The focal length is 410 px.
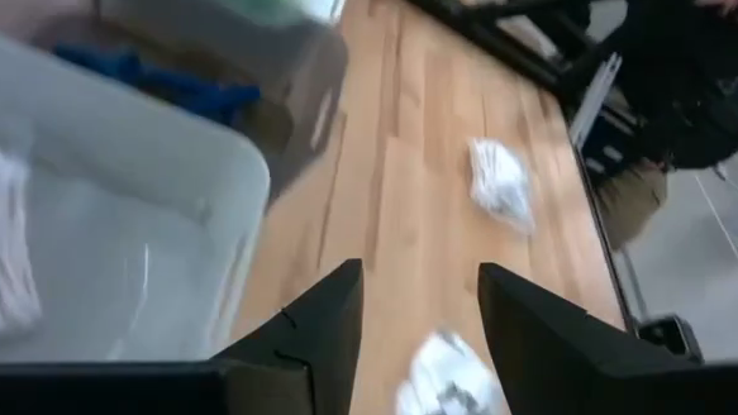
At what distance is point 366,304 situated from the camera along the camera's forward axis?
294mm

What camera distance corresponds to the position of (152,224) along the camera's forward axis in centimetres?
24.5

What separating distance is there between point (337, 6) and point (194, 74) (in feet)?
0.41

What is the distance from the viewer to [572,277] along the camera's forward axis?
0.44 m

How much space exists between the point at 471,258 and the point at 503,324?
29.4 centimetres

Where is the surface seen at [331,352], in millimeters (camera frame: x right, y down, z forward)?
(-6, 25, 70)

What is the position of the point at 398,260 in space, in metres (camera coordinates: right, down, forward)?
(0.024, 0.042, 0.330)

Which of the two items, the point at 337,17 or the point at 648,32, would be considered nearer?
the point at 337,17

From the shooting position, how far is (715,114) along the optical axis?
0.68 m

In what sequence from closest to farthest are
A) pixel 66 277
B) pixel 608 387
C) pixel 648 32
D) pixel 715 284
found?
pixel 608 387, pixel 66 277, pixel 648 32, pixel 715 284

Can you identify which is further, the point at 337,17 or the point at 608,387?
the point at 337,17

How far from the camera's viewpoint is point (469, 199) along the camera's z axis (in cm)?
41.6

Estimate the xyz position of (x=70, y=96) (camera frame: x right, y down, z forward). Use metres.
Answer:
(-0.138, -0.051, 0.193)

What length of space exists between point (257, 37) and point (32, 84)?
0.521ft

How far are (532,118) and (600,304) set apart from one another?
0.28m

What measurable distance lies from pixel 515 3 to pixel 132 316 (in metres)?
0.60

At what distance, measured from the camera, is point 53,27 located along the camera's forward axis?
27.8cm

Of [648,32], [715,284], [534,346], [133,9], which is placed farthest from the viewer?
[715,284]

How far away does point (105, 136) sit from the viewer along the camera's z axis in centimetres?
21.0

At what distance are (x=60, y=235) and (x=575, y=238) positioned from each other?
0.49m

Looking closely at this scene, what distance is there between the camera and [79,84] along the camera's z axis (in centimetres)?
18.9

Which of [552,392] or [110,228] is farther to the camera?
[110,228]

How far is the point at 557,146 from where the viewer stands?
0.59m
